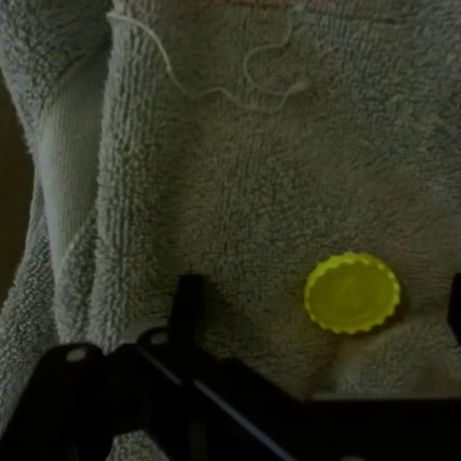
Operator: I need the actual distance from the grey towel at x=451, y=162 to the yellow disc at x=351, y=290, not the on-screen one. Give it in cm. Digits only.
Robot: 5.0
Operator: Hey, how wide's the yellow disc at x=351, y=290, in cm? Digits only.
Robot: 3.0
